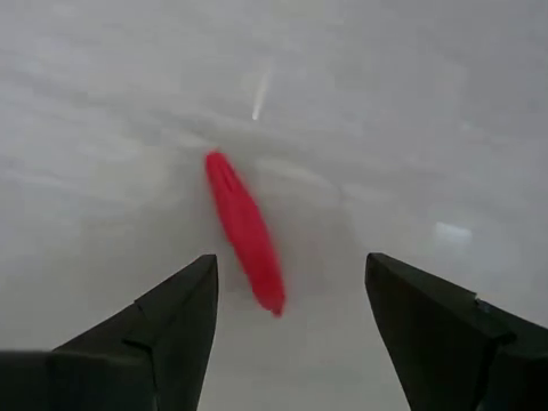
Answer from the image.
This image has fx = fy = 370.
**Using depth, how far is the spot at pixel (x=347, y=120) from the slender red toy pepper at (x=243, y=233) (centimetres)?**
5.7

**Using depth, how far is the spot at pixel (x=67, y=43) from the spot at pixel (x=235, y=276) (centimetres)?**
9.9

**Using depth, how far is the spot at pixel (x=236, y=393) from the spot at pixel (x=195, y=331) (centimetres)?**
6.9

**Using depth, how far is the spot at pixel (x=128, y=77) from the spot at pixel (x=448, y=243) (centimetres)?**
13.6

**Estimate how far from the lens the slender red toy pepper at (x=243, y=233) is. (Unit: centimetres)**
12.7

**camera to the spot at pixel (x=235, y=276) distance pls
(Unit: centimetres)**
13.6

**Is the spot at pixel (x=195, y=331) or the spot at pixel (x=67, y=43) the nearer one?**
spot at pixel (x=195, y=331)

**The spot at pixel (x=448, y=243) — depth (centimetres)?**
15.0

